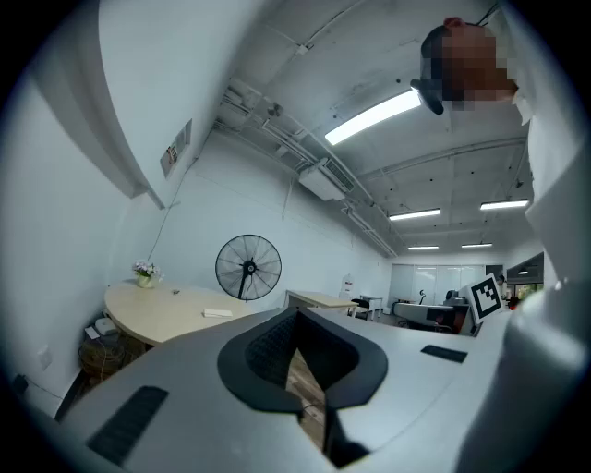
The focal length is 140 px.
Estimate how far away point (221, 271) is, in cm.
143.1
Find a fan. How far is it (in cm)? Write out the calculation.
Pixel: (247, 263)
Opposite edges: (215, 267), (281, 267)
Size in pixels = 281 - 215 = 66 px
True size: about 81.3 cm
Distance from the camera = focal length * true size / size in pixels = 140 * 81.3 / 66 = 172.5 cm
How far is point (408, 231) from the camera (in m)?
4.982
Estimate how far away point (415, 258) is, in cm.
534.2
